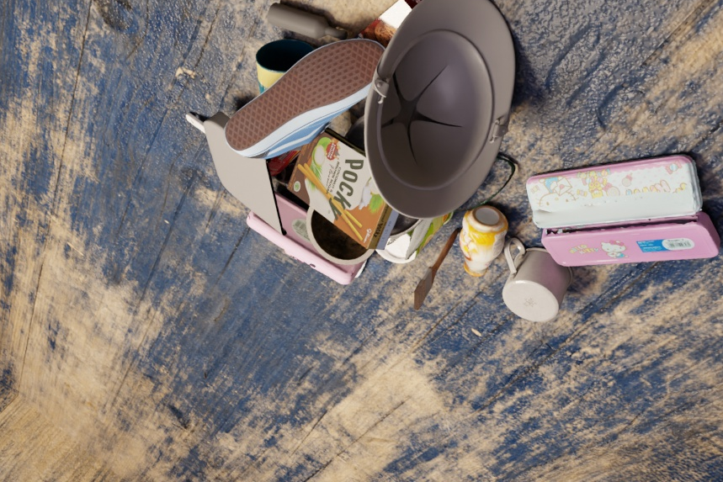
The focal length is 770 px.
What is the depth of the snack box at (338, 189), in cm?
103.5
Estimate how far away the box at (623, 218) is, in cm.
97.0
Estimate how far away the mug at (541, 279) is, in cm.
108.3
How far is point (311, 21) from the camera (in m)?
1.018
